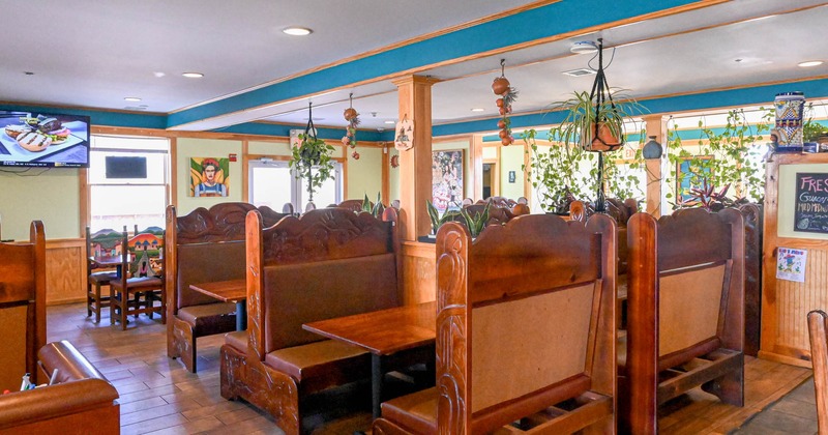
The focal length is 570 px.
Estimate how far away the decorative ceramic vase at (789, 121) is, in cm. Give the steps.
Opposite edges: (789, 92), (789, 152)
Real size ≈ 40.1 cm
Size in pixels = 152 - 92 = 60 px
Distance = focal length · real size / size in pixels = 570 · 40.1 / 60 = 380.9 cm
